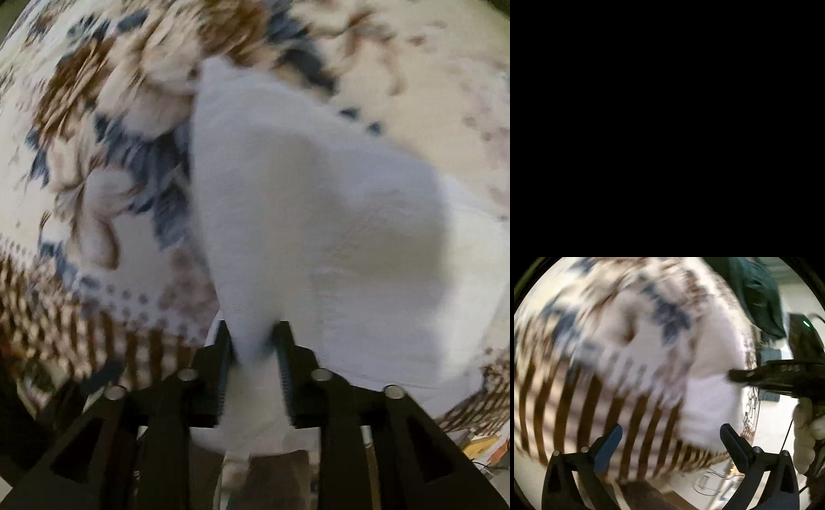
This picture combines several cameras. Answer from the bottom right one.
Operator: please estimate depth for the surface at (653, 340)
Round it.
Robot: It's about 18 cm away.
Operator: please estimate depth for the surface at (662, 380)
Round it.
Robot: It's about 19 cm away.
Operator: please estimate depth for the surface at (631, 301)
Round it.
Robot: It's about 15 cm away.
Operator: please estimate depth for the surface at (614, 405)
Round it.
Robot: It's about 15 cm away.
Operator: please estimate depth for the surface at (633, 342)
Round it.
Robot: It's about 16 cm away.
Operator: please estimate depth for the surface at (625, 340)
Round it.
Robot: It's about 15 cm away.
